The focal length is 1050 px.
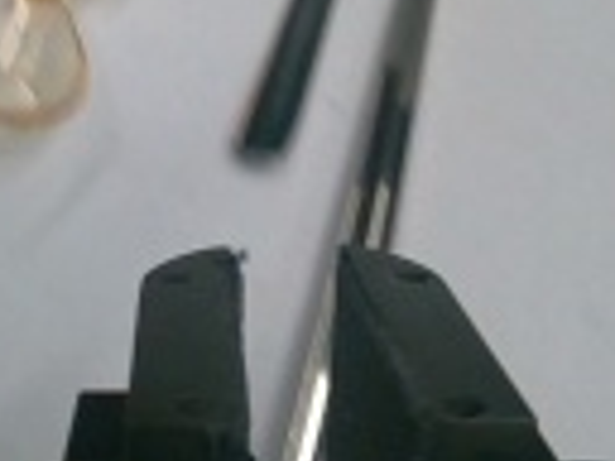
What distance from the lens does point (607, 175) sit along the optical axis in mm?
201

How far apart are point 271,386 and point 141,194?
0.138ft

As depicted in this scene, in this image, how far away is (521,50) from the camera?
216mm

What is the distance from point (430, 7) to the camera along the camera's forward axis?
8.55 inches

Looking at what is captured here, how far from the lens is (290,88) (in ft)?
0.646

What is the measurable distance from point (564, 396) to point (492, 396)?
0.101 metres

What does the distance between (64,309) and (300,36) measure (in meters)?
0.075

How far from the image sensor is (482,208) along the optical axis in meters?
0.191

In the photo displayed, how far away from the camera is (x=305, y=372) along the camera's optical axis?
166 millimetres

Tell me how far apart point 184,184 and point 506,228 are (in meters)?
0.057

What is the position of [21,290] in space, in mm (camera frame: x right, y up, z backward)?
(-47, -10, -166)

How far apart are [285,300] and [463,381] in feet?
0.318

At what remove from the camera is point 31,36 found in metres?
0.192

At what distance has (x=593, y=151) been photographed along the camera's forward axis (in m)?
0.203

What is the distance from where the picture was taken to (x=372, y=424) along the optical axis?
8.2 cm

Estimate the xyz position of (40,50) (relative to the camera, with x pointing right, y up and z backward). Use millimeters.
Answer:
(-50, 34, -192)

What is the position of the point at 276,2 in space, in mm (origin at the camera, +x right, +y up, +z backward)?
(-7, 46, -213)

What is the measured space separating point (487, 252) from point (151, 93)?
0.067 metres
